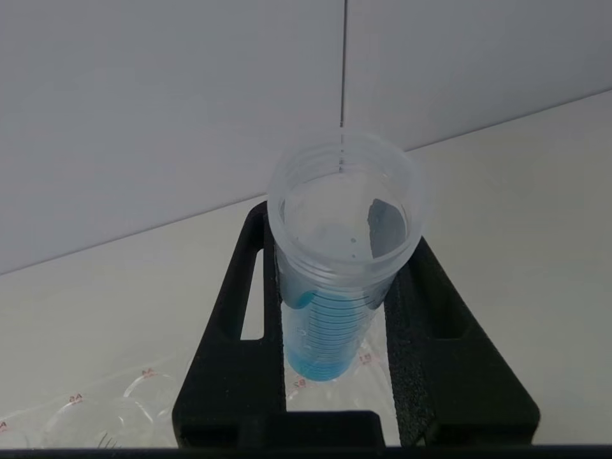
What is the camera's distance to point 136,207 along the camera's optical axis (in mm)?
365

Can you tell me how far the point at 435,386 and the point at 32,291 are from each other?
380mm

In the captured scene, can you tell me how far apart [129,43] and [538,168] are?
399 millimetres

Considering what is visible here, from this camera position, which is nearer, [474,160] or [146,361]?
[146,361]

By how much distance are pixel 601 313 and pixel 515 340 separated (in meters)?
0.07

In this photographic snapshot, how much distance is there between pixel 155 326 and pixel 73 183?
13.3 centimetres

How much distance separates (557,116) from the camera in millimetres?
491

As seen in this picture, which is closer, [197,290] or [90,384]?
[90,384]

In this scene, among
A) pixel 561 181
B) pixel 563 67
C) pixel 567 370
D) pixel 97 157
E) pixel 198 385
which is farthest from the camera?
pixel 563 67

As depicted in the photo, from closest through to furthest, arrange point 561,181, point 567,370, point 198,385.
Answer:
point 198,385
point 567,370
point 561,181

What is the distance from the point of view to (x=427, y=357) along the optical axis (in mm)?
75

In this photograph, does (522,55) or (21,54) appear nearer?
(21,54)

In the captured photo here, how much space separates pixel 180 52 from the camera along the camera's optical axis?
0.29 meters

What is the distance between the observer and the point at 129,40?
26.8 centimetres

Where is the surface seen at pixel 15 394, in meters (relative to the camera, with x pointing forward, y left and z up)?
(0.288, 0.209, -0.119)

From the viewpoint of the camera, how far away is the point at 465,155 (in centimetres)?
44.8

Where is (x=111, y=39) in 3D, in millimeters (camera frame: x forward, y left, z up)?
(264, 128, 125)

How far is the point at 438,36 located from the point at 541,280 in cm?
22.6

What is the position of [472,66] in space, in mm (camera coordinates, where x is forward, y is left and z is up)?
(402, -161, 158)

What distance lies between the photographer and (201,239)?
0.38 metres

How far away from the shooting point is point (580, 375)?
0.939ft

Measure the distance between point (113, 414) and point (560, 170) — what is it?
46.0cm

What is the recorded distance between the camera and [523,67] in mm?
430
